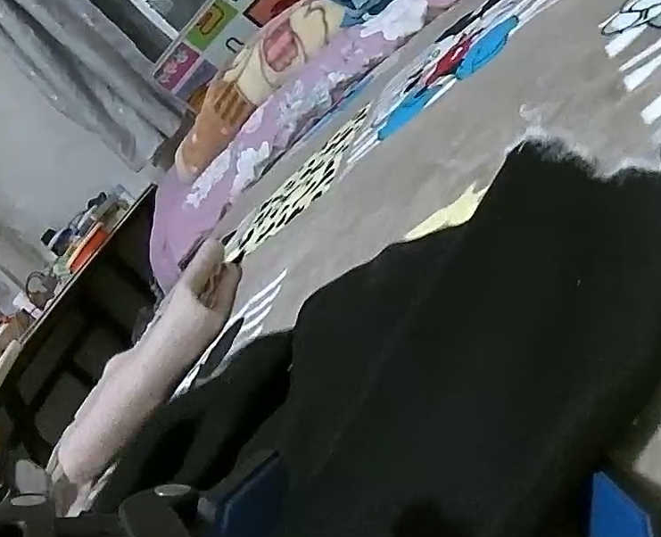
In the depth comparison of the point at (164, 319) and the point at (379, 13), the closer one is the point at (164, 319).
The point at (455, 304) appears at a camera distance of 197 millimeters.
The camera depth at the point at (358, 2) is 1168 millimeters.
The camera sees the point at (394, 25) at a depth of 1135 millimeters.
The point at (38, 281) appears at a camera distance of 2089 millimeters.
The real-world distance between the point at (38, 281) and the point at (455, 304) is approximately 2152 millimeters.
